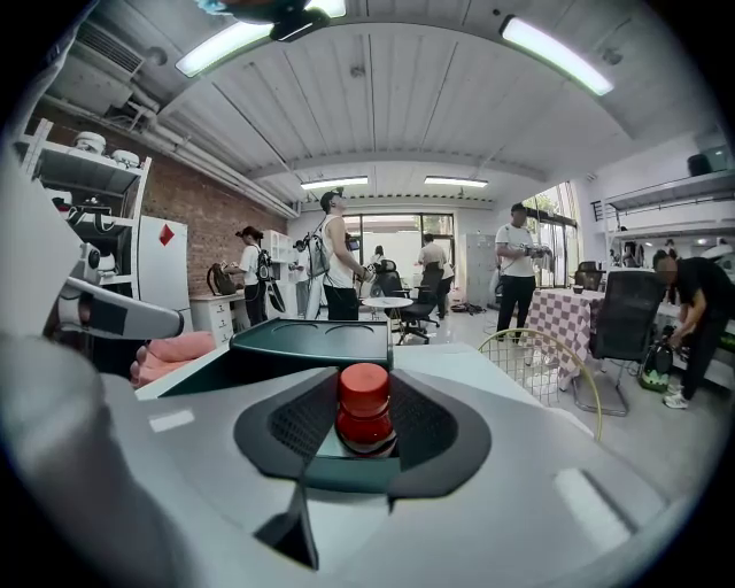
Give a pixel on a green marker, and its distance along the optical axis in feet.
I can't see the green marker here.
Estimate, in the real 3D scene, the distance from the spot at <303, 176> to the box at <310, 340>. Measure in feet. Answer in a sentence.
It's about 12.6 feet.
